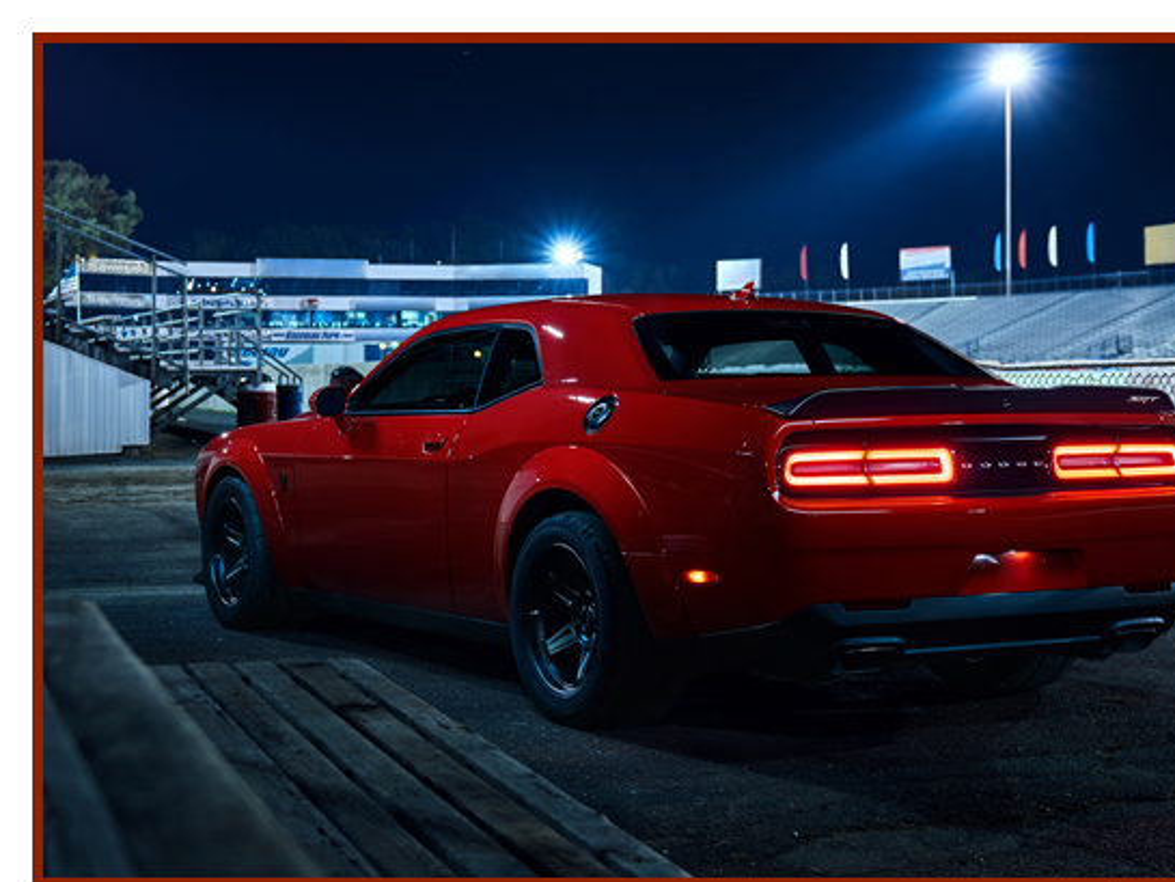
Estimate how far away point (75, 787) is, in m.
2.447
